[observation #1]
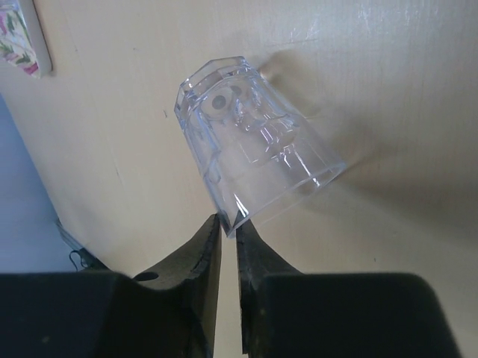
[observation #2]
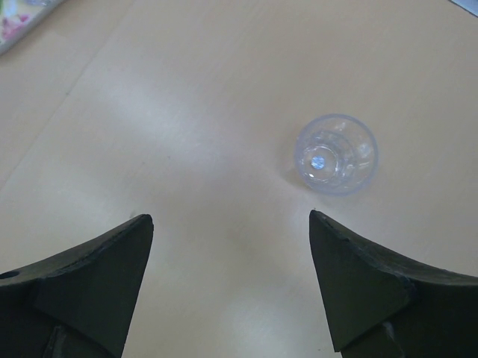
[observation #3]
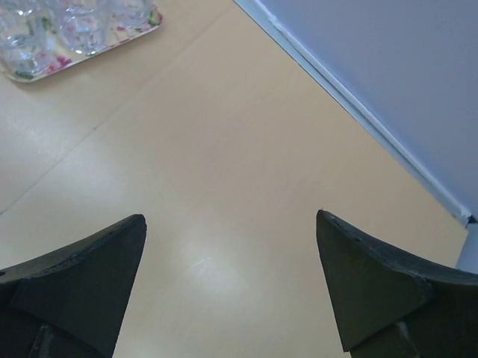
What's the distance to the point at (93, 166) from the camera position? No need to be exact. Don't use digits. thirty-six centimetres
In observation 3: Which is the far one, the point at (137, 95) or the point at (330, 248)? the point at (137, 95)
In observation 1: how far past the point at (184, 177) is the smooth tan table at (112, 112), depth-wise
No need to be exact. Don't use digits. five centimetres
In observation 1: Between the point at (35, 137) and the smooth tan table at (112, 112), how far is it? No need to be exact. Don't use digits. forty-three centimetres
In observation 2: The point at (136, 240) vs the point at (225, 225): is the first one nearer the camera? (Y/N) Y
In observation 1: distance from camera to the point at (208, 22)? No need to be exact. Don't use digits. seventeen centimetres
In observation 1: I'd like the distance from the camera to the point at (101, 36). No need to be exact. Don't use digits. twenty-six centimetres
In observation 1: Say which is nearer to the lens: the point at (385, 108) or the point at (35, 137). the point at (385, 108)
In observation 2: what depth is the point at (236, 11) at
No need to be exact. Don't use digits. thirty-one centimetres
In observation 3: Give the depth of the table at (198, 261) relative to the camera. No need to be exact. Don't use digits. thirty-eight centimetres
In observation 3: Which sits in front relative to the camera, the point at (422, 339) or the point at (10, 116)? the point at (422, 339)
